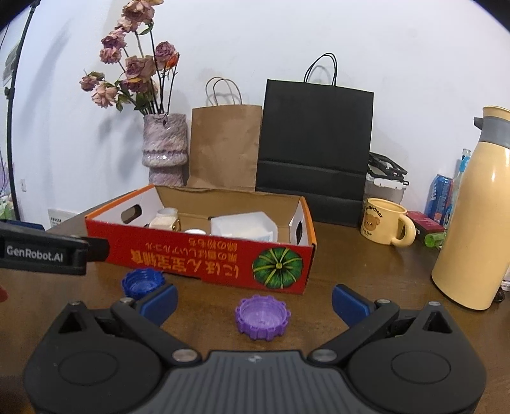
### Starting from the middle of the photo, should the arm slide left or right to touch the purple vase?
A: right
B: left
B

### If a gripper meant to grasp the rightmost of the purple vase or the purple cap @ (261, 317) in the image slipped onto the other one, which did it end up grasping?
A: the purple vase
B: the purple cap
A

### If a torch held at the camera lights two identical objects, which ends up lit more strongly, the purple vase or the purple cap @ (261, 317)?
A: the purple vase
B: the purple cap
B

